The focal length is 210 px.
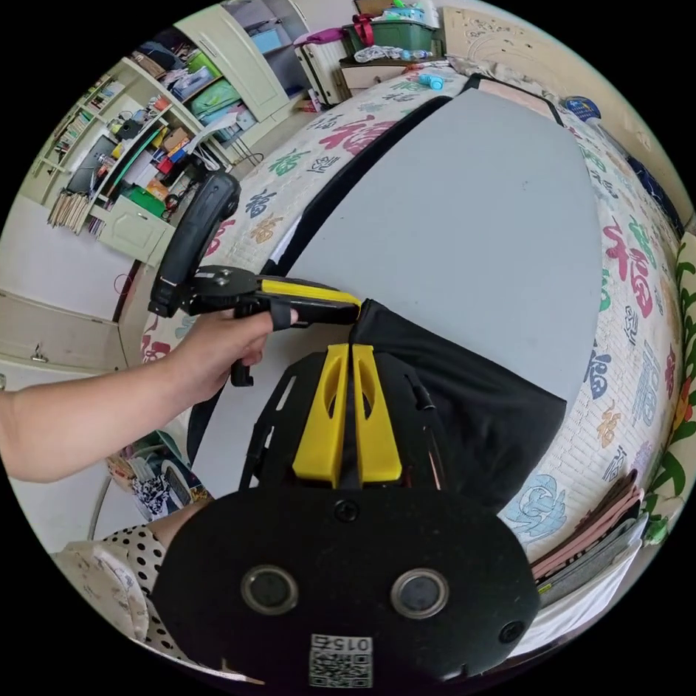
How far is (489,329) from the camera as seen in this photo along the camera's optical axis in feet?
0.796

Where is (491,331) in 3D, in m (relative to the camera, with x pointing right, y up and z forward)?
(0.194, 0.023, 0.242)

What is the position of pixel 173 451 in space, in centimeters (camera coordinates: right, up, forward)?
(-81.5, -47.2, 69.2)

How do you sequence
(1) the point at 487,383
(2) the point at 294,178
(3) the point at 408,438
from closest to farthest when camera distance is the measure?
(3) the point at 408,438 → (1) the point at 487,383 → (2) the point at 294,178

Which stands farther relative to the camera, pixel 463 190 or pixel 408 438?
pixel 463 190

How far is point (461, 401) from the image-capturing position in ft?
0.744

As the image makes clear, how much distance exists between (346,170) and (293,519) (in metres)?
0.528

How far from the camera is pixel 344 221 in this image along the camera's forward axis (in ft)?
1.069

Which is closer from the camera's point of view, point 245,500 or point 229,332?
point 245,500

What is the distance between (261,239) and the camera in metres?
0.376

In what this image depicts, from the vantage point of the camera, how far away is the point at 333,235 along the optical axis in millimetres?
326

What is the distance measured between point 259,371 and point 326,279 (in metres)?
0.181

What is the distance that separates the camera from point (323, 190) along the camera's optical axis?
1.167 feet

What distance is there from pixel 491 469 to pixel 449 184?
1.536 feet

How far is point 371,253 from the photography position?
30.2 cm

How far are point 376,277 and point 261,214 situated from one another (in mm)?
331

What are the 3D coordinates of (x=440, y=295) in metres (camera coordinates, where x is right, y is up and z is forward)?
(0.128, 0.073, 0.267)

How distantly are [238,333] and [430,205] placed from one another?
35.1cm

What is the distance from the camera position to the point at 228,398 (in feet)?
1.080

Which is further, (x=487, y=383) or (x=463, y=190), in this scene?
(x=463, y=190)

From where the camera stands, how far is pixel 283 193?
394 millimetres

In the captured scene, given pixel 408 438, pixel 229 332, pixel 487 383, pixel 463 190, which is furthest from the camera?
pixel 463 190

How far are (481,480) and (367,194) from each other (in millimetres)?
490
